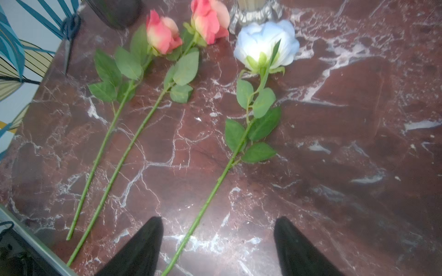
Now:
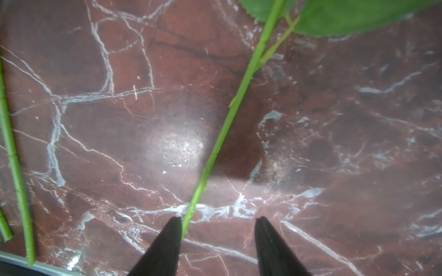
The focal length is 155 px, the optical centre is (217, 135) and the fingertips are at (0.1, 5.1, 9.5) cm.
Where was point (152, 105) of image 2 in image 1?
[185, 173]
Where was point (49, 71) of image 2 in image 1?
[149, 151]
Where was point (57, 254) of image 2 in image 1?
[87, 262]
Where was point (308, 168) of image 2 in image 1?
[252, 223]
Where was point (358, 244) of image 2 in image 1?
out of view
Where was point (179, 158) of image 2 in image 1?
[189, 202]
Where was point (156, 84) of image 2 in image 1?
[189, 165]
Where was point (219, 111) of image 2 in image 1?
[213, 182]
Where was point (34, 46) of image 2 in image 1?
[148, 141]
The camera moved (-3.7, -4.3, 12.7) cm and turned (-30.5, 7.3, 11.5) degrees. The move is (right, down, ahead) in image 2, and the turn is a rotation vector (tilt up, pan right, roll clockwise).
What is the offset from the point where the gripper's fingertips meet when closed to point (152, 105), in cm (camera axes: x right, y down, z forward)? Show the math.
Match in image 1: (185, 173)
Lens distortion: small, but non-square pixels can throw off triangulation
Depth ~ 11.2 cm
Right of the camera = (x - centre x) * depth / focal length = (152 - 217) * 11.2 / 155 = -4.7 cm
Down from the camera = (y - centre y) * depth / focal length = (105 - 135) * 11.2 / 155 = -2.2 cm
From the fingertips = (right, down, depth) - fingertips = (-4.7, -2.2, 11.2) - (0.1, 5.1, 9.5) = (-4.8, -7.3, 1.7) cm
If I closed now, would that point be between the fingertips? no
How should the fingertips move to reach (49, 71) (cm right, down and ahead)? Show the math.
Match in image 1: (149, 151)
Lens distortion: small
With the camera's turn undone = (149, 151) rotated by (30.5, -7.3, -11.5) degrees = (114, 81)
Disparity in x = 114 - 49 = 65 px
Pixels from centre = 114 - 217 = -103 px
Depth = (focal length * move right - pixels from centre * move ahead) / disparity = (155 * (-3.7) - (-103) * 12.7) / 65 = (-573.5 - (-1308.1)) / 65 = 734.6 / 65 = 11.3 cm
Right of the camera ~ -12.2 cm
Down from the camera ~ -4.4 cm
From the fingertips = (right, down, depth) - fingertips = (-12.2, -4.4, 11.3) - (0.1, 5.1, 9.5) = (-12.3, -9.5, 1.8) cm
If I closed now, would that point be between the fingertips? no
